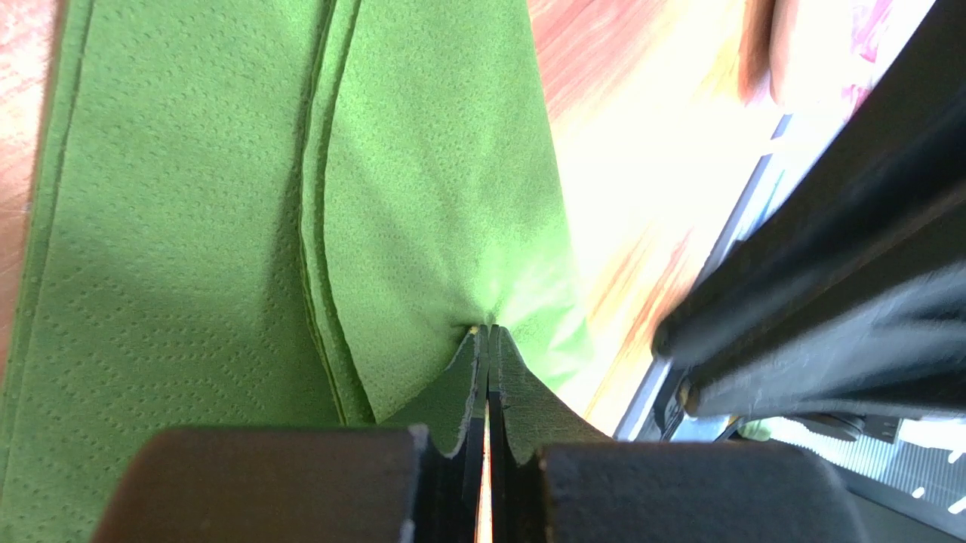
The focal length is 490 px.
Relative to the hand, does the paper napkin at pixel [204, 227] fall on the left or right? left
